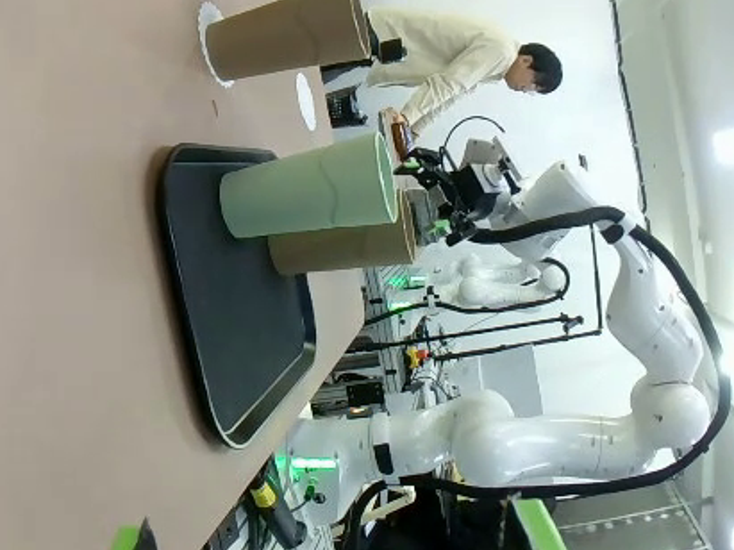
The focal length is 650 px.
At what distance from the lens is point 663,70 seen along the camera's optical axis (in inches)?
156.11

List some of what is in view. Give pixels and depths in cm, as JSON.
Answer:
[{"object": "mint green cup", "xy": [306, 195], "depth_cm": 56.4}, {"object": "tray", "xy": [247, 375], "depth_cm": 60.3}]

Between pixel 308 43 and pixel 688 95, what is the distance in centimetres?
402.2

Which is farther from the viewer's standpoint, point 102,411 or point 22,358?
point 102,411

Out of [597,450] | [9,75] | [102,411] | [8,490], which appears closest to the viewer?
[8,490]

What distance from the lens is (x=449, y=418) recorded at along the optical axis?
1049 mm

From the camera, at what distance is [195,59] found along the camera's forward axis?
61.4 centimetres

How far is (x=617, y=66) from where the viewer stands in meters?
3.337

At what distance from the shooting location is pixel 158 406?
1.422ft

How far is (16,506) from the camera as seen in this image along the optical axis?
0.880ft

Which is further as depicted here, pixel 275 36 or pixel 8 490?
pixel 275 36

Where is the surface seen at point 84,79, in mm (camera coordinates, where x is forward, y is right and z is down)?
(398, -190, -134)

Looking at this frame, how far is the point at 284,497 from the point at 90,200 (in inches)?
25.68

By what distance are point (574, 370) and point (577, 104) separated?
1522 millimetres

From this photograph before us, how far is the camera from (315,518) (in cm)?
103.8

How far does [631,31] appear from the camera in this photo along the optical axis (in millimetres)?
3938

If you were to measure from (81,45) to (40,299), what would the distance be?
18.8cm

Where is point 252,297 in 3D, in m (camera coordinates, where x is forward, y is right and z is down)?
(0.659, -0.117, 0.023)
